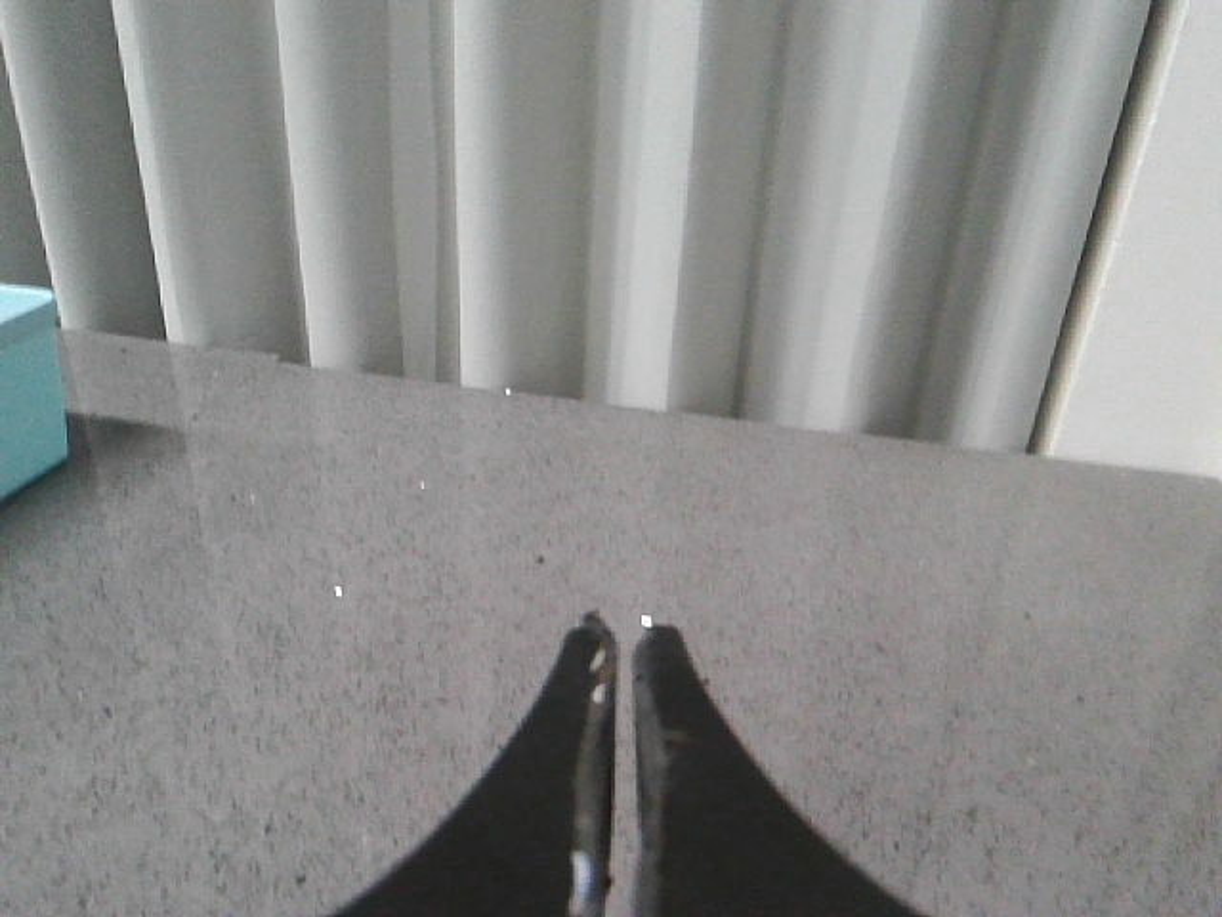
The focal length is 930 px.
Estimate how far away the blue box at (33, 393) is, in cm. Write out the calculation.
True span: about 10.8 cm
Edge pixels: (33, 287), (33, 478)
Apparent span = 478 - 287 = 191 px
Distance = focal length * true span / apparent span = 930 * 10.8 / 191 = 52.6 cm
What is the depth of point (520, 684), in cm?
41.5
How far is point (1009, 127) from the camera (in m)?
0.58
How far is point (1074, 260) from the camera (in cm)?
60.0
